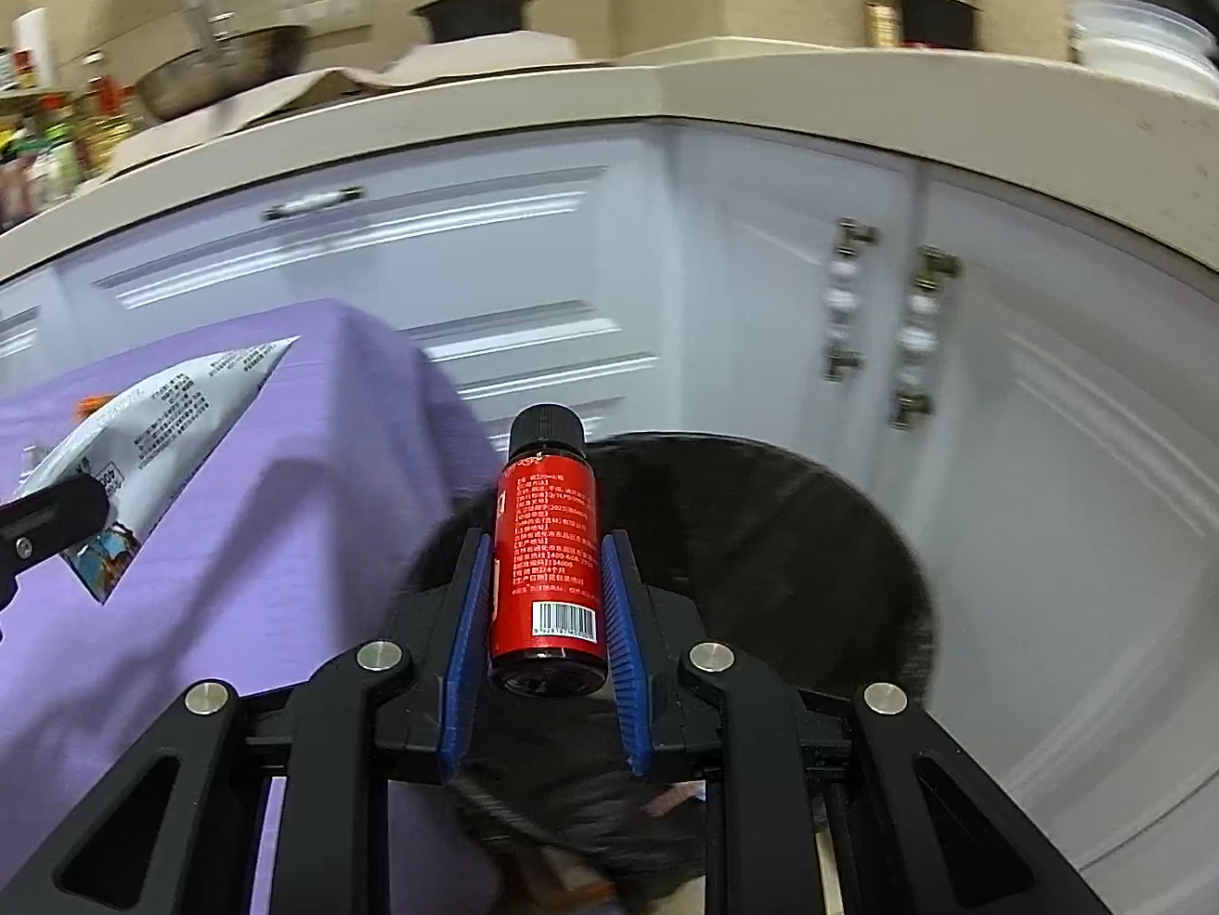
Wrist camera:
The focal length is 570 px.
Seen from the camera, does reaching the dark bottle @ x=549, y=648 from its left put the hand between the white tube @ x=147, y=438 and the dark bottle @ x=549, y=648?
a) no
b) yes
b
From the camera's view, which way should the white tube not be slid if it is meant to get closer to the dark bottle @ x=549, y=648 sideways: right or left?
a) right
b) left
b
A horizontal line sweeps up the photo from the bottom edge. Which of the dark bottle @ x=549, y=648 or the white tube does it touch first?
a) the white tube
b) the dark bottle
b
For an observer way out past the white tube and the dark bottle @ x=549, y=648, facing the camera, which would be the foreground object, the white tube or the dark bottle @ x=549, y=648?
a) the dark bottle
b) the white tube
b
